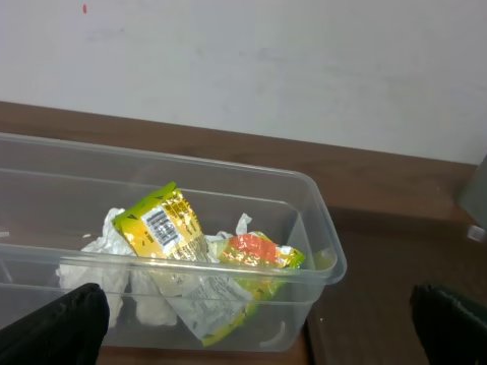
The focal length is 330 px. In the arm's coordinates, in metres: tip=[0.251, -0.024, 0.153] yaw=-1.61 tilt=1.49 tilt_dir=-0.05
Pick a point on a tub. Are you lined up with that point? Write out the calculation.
Tub: pixel (22, 203)
Spot straight below the gripper: below the picture
Gap right in the picture ≈ -0.195 m
Gap up in the picture ≈ 0.186 m
Picture right, in the arm's axes = (cos(yaw), sin(yaw)) = (cos(-1.61), sin(-1.61)) = (-0.039, -0.999)
Picture up, in the arm's axes = (-sin(yaw), cos(yaw)) = (0.999, -0.039)
Move = gap right × picture right + gap up × picture up = -0.195 × (-0.039, -0.999) + 0.186 × (0.999, -0.039) = (0.193, 0.188) m
New position = tip + move = (0.251, -0.024) + (0.193, 0.188) = (0.444, 0.164) m
Distance to move = √(0.193² + 0.188²) = 0.269 m
Lined up (within 0.02 m)? 0.269 ≥ 0.02, so no
